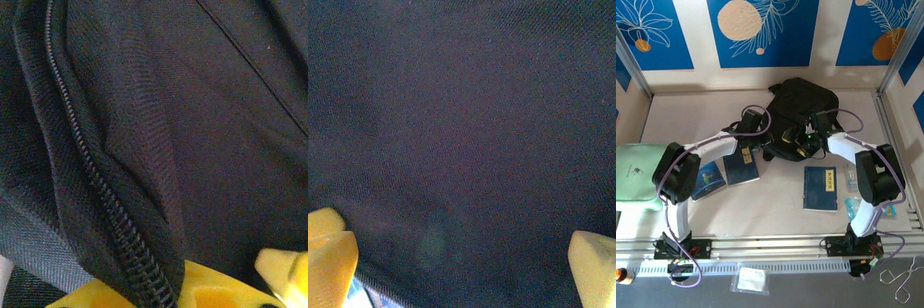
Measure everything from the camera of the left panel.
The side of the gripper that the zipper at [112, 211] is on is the left.
